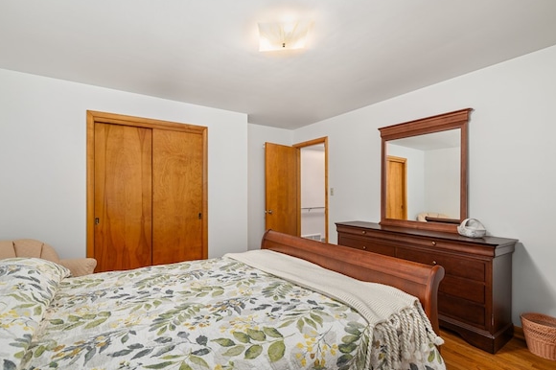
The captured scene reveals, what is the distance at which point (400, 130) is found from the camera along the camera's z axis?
3229 mm

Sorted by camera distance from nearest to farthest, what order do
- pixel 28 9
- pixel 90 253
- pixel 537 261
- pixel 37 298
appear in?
pixel 37 298 < pixel 28 9 < pixel 537 261 < pixel 90 253

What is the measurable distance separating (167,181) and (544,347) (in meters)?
3.82

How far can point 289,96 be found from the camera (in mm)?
3219

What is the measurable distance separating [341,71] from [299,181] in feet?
8.33

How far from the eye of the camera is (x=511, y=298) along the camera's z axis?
7.79 feet

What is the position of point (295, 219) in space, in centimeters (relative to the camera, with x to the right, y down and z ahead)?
(31, 64, 482)

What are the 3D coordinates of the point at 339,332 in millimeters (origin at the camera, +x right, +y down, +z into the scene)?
(252, 606, 1088)

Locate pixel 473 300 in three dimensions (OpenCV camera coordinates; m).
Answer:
(1.58, 0.94, 2.20)

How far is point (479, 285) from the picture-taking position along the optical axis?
216cm

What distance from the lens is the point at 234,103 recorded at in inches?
136

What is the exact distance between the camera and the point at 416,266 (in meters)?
1.40

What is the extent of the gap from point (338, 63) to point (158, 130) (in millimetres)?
2243

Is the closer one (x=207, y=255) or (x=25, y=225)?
(x=25, y=225)

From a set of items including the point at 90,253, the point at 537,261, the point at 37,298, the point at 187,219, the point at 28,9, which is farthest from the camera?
the point at 187,219

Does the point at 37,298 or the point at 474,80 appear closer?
the point at 37,298

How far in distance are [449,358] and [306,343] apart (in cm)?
170

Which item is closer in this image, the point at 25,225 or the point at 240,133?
the point at 25,225

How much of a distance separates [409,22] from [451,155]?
5.05 ft

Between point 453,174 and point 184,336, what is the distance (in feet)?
9.50

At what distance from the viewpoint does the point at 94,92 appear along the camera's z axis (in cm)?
285

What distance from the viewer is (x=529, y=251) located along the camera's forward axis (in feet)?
7.57

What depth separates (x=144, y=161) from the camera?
317 centimetres
